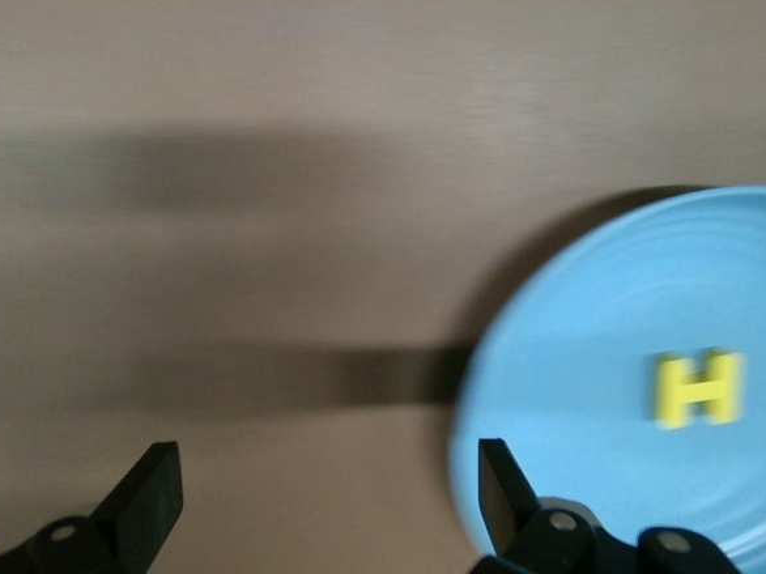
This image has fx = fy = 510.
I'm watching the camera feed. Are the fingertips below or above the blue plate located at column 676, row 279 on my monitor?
below
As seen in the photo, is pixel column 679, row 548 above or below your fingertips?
below
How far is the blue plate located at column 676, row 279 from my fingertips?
150 millimetres
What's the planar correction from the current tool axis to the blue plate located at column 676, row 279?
136 millimetres to the right, 48 millimetres up
